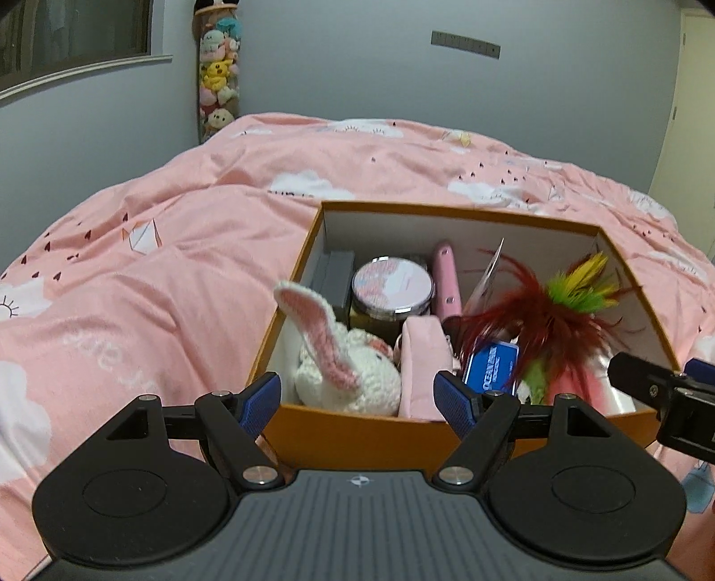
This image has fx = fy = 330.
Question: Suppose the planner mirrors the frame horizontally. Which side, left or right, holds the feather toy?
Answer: left

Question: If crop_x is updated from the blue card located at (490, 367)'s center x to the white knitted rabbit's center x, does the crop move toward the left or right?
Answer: left

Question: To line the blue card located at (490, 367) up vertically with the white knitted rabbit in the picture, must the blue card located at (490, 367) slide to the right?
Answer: no

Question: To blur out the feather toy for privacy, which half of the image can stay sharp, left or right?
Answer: left

